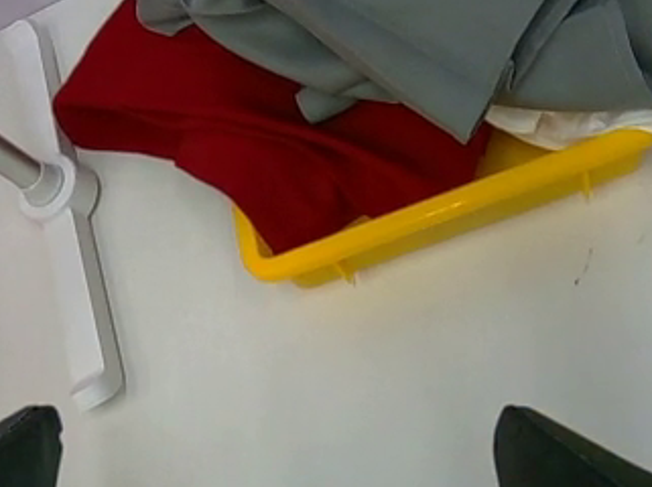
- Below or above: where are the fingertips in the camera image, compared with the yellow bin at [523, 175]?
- below
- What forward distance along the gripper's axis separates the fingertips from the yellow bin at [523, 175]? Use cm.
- 25.1 centimeters
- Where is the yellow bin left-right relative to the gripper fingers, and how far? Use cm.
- right 13.0 centimeters
